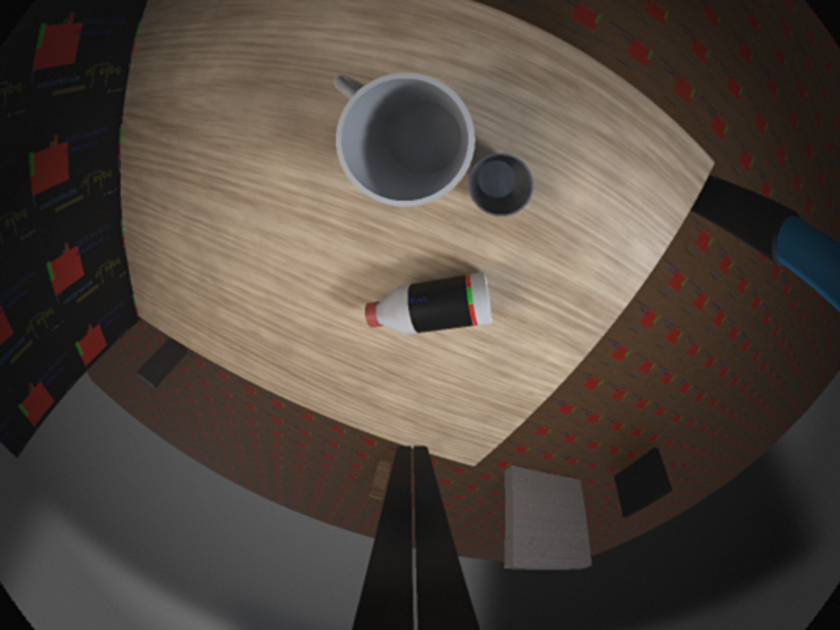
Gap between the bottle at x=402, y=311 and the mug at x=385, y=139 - 104 mm
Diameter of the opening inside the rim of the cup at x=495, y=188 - 55 mm
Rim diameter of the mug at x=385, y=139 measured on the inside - 86 mm
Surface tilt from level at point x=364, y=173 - 89°
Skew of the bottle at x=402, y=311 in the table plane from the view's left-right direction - 15°
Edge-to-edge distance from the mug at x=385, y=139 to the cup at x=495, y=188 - 9 mm
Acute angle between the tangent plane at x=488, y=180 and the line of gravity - 90°
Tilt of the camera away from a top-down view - 34°
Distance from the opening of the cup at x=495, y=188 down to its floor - 39 mm
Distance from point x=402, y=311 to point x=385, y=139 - 178 mm
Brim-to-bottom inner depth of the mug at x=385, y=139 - 103 mm
